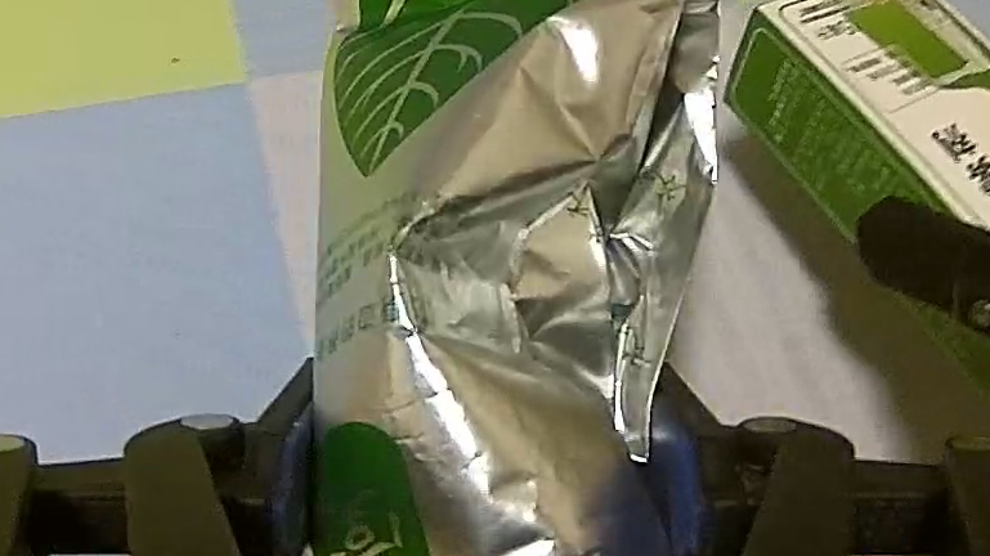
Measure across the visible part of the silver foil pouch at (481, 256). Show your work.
Real size ≈ 5.5 cm
Endpoints: (319, 253), (692, 260)
Size in pixels = √((692 - 319)² + (260 - 253)²) = 373 px
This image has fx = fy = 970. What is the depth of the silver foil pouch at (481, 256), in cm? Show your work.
Distance = focal length × real size / size in pixels = 970 × 5.5 / 373 = 14.3 cm
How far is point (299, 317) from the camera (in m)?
0.210
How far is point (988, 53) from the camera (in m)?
0.209
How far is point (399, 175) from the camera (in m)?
0.136
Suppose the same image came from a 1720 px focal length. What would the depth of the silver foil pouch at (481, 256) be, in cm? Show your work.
Distance = focal length × real size / size in pixels = 1720 × 5.5 / 373 = 25.4 cm
